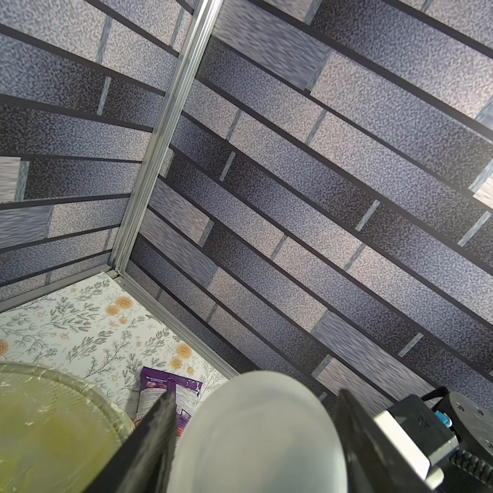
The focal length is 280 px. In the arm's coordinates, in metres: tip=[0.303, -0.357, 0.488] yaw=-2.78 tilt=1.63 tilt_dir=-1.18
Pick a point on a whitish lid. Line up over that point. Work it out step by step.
Whitish lid: pixel (259, 435)
Going straight down, the gripper lands at: (252, 401)
Offset right in the image ≈ 0.001 m
Offset up in the image ≈ -0.012 m
Image right, in the arm's axes = (cos(yaw), sin(yaw)) = (cos(-2.78), sin(-2.78)) = (-0.935, -0.354)
Image up, in the arm's axes = (-sin(yaw), cos(yaw)) = (0.354, -0.935)
Move = offset right · image right + offset up · image up = 0.001 · (-0.935, -0.354) + (-0.012) · (0.354, -0.935) = (-0.005, 0.011) m
Target = tip + move = (0.303, -0.357) + (-0.005, 0.011) = (0.298, -0.346) m
Distance to move = √((-0.005)² + 0.011²) = 0.012 m
Lined up to begin with (within 0.02 m)? 0.012 < 0.02, so yes
